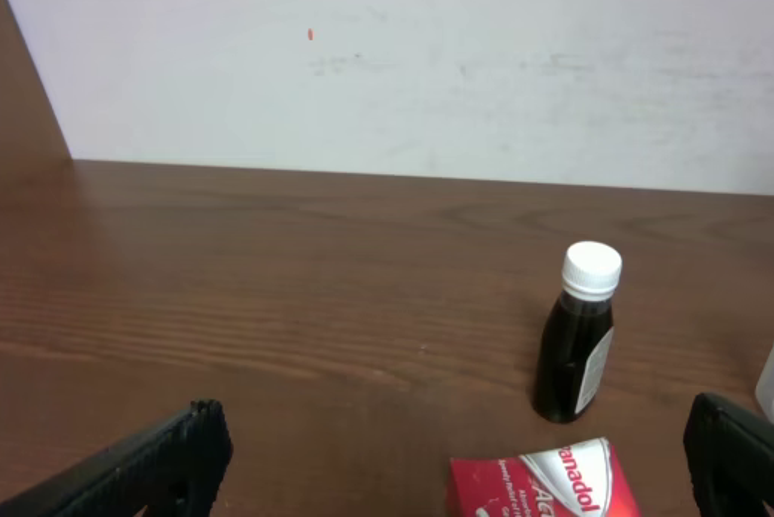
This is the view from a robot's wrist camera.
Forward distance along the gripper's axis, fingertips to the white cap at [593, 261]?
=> 15.7 centimeters.
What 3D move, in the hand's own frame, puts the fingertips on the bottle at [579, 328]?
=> 7.5 centimeters to the right; 8.5 centimeters down; 15.1 centimeters forward.
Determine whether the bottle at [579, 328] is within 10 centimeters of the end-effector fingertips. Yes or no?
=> No.
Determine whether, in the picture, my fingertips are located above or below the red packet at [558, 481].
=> Above.
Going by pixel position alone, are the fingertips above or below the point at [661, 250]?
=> Below.
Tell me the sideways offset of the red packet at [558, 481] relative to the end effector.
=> 5.4 centimeters to the right.
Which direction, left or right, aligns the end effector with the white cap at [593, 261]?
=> Right.
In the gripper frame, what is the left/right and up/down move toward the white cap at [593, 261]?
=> 7.8 centimeters to the right; 4.6 centimeters down.
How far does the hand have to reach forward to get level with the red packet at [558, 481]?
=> 8.6 centimeters.
